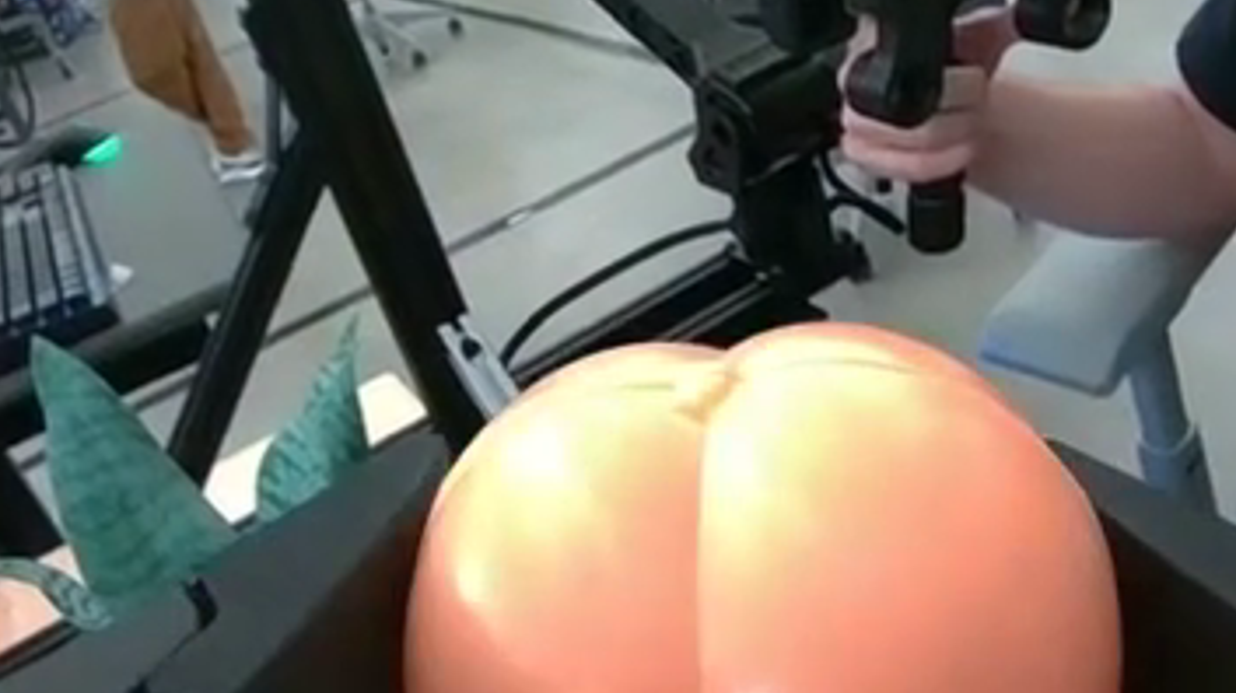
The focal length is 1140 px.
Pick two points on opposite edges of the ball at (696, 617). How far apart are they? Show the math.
True size ≈ 5.0 cm
Edges: (411, 617), (1115, 617)
Size in the image = 1115 - 411 = 704 px
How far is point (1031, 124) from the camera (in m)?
0.60
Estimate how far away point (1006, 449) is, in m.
0.08
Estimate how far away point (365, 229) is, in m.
0.57
